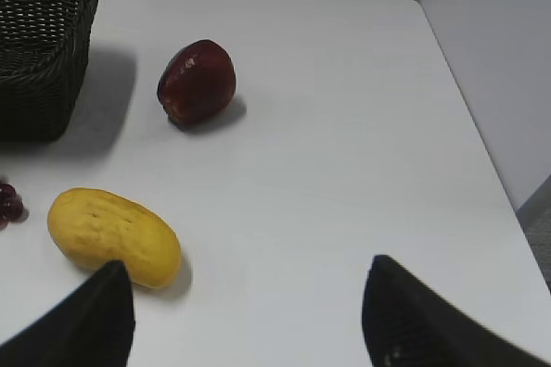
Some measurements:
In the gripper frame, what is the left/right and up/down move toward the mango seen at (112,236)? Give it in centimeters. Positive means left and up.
(+10.1, -9.2)

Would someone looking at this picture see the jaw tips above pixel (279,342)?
yes

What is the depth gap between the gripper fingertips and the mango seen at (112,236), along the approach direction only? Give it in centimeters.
20.3

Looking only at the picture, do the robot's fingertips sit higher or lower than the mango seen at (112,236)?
lower

